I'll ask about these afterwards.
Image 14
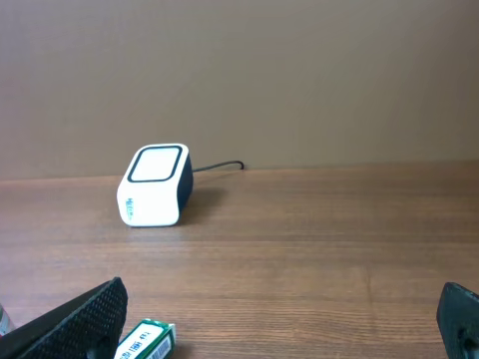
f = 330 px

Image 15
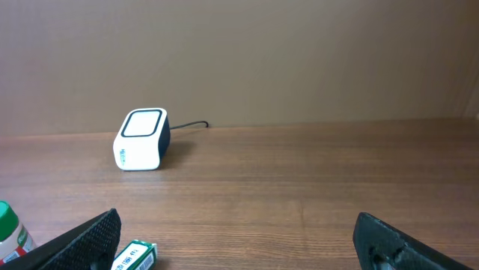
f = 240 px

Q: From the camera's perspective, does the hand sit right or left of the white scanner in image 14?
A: Right
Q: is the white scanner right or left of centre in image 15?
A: Left
